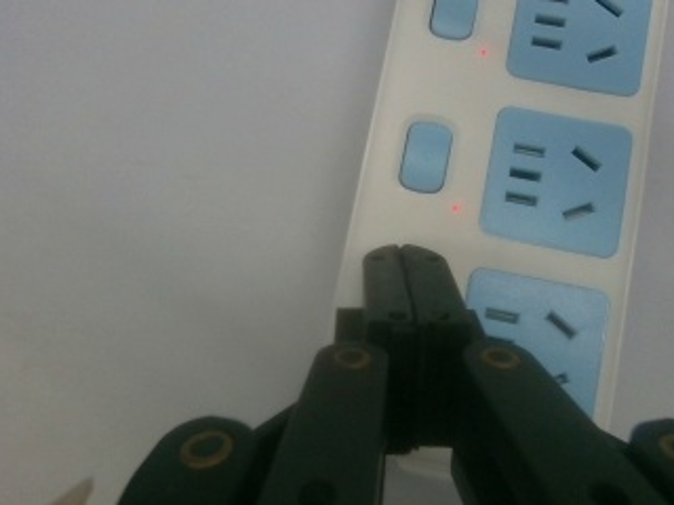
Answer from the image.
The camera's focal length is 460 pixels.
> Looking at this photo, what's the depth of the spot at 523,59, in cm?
11.8cm.
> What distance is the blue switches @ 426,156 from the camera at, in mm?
118mm.
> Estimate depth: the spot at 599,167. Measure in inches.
4.4in.
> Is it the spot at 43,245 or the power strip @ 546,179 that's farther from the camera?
The spot at 43,245.
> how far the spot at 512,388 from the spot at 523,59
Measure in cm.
9.2cm.
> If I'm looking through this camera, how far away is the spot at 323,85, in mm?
152mm.
